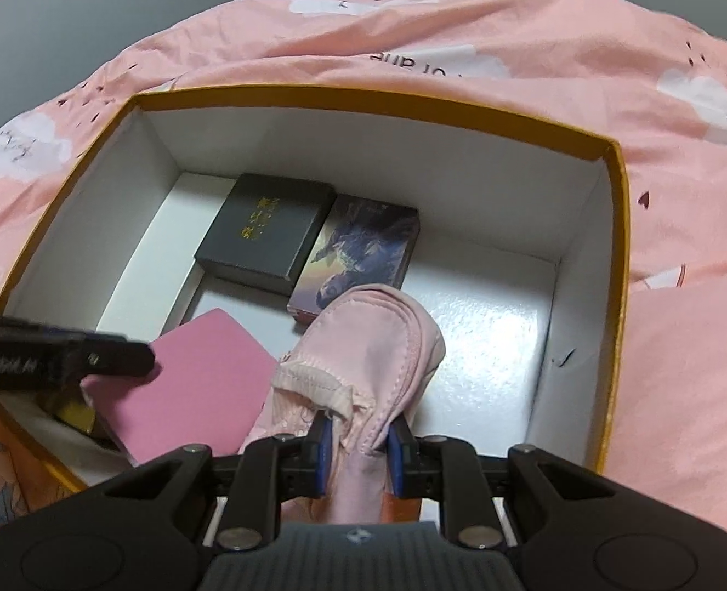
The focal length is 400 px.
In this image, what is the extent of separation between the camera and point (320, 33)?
408 mm

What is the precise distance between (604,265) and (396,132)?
121mm

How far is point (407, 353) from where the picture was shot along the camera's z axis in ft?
0.45

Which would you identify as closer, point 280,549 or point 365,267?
point 280,549

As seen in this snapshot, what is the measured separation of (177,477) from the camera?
7.0 cm

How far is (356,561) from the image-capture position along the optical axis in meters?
0.05

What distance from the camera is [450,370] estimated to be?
232mm

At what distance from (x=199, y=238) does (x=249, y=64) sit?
0.22 m

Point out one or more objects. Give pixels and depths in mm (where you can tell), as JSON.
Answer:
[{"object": "picture box", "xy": [363, 249], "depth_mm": 250}, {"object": "pink blanket", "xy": [697, 282]}, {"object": "black case", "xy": [267, 233], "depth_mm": 253}, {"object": "soft pink shoe", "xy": [368, 348], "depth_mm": 147}, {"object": "big box", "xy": [385, 104], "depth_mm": 187}]

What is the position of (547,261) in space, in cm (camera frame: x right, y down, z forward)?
(12.0, -2.3, 25.0)

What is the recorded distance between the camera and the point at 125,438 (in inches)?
6.23

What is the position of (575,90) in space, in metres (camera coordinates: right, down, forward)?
(0.193, -0.190, 0.306)

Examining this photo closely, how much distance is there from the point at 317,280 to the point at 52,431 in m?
0.18

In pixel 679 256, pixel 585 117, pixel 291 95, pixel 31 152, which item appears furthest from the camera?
pixel 31 152

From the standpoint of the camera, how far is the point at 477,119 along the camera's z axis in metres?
0.18

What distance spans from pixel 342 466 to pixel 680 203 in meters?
0.33

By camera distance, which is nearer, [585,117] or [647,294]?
[647,294]

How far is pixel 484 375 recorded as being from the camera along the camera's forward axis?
228 mm
